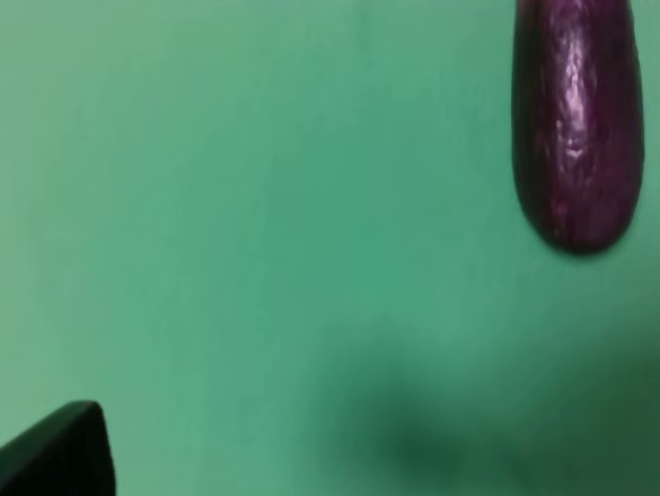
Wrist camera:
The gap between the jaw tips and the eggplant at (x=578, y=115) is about 163 mm.
